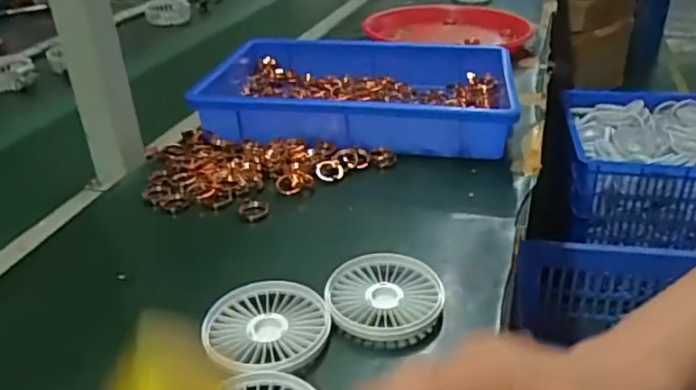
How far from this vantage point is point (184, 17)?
1.098m

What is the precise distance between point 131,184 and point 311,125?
18.9cm

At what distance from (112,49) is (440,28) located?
0.729 metres

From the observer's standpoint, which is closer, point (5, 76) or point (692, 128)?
point (5, 76)

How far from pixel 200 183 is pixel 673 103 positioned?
1.527 m

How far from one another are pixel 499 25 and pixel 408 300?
0.797 meters

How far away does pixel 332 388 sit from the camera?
0.388 metres

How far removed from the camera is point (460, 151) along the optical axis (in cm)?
65.4

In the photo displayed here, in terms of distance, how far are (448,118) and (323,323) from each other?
28.1 centimetres

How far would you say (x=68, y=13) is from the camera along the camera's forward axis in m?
0.527

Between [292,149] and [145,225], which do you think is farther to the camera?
[292,149]

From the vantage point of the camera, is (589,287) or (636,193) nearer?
(589,287)

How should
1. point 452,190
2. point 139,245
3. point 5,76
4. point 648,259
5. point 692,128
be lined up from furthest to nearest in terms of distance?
point 692,128, point 648,259, point 5,76, point 452,190, point 139,245

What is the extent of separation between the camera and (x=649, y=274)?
109.8 cm

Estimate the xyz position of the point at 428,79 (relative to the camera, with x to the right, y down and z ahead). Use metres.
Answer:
(0.110, -0.157, 0.812)

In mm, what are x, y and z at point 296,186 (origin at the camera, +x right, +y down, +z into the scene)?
(-50, -8, 590)

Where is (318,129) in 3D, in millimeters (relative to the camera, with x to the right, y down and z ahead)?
(-31, -70, 642)

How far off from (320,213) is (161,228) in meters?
0.143

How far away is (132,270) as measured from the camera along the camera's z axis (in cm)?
50.4

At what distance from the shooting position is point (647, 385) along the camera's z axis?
0.865 ft

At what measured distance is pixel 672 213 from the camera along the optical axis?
136.3 centimetres

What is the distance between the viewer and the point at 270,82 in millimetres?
809

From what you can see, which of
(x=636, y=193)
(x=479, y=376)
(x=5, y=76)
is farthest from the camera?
(x=636, y=193)
